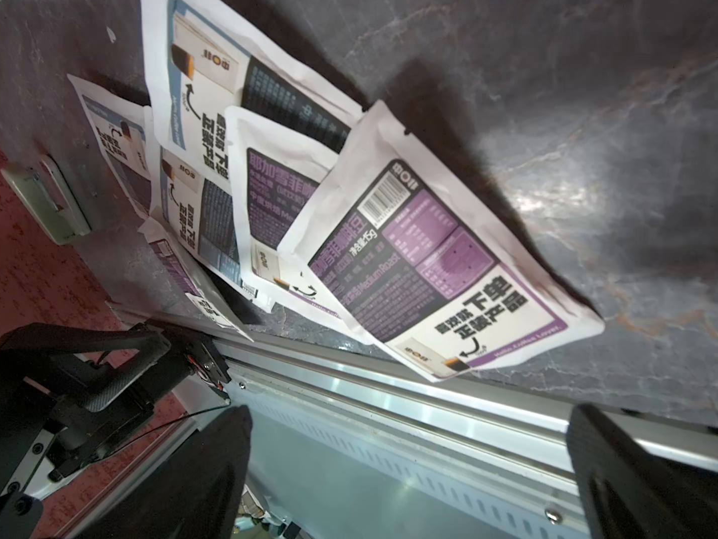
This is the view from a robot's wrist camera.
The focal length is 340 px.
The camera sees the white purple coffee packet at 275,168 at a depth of 156 millimeters.
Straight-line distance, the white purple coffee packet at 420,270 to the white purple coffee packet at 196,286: 225 millimeters.
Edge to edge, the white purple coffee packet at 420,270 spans 119 millimeters.
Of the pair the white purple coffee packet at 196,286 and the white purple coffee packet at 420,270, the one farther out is the white purple coffee packet at 196,286.
